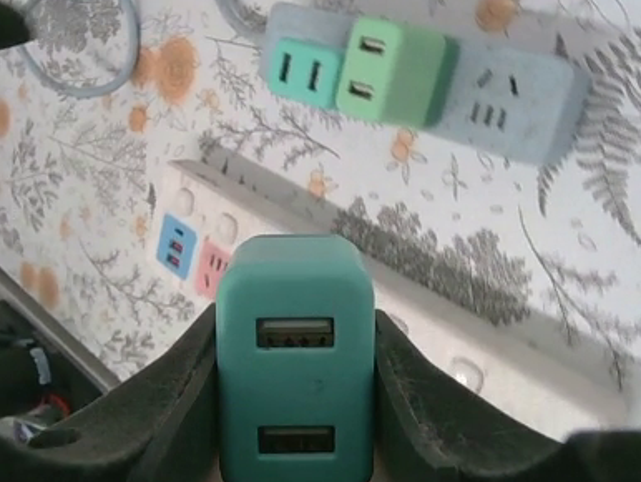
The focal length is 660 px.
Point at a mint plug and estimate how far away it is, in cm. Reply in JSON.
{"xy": [306, 72], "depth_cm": 28.4}
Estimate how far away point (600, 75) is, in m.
0.273
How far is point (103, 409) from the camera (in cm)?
8.4
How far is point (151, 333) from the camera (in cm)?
50.0
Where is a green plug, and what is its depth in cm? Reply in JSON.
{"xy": [394, 72], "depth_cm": 25.6}
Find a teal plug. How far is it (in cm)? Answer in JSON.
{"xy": [293, 338], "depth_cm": 10.6}
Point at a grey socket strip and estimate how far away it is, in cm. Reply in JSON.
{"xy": [513, 105], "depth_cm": 27.0}
